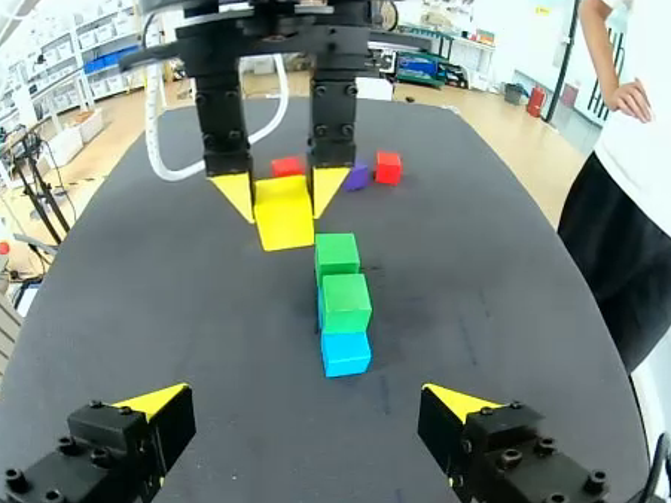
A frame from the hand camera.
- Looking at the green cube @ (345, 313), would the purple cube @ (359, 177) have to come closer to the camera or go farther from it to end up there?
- closer
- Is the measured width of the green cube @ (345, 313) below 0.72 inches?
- no
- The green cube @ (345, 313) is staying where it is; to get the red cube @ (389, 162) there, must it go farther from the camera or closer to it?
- closer
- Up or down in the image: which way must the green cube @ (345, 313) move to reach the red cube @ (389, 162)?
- up
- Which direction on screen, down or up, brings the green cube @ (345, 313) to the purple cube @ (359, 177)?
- up
